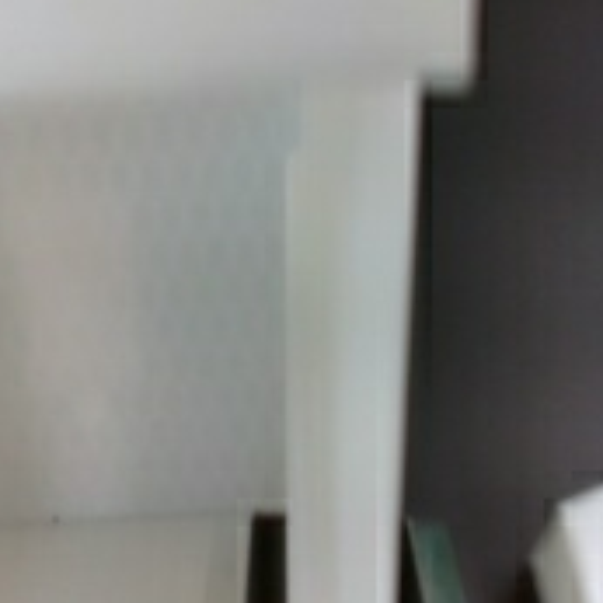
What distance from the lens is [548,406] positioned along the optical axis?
0.634 ft

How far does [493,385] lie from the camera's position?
0.196 m

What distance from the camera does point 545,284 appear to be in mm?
200

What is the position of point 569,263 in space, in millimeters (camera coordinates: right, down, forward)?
(97, -8, 200)

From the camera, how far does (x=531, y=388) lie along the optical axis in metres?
0.195

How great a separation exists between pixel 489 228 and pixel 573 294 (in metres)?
0.031

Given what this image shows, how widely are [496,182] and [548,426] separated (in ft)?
0.174

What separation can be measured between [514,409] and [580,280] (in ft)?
0.120

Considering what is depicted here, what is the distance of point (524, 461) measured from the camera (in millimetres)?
191

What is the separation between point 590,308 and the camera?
19.7cm

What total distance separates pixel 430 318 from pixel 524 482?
0.044 m

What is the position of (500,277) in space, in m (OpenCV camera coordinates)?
(0.072, -0.005, 0.202)

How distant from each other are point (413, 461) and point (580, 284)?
2.77 inches

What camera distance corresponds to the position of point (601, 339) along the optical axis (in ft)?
0.641

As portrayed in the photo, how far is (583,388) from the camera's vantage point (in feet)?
0.634

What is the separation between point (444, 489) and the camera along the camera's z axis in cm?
19.2

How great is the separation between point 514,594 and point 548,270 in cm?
6.6

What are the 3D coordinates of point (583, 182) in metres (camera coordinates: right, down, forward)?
(0.104, -0.025, 0.205)
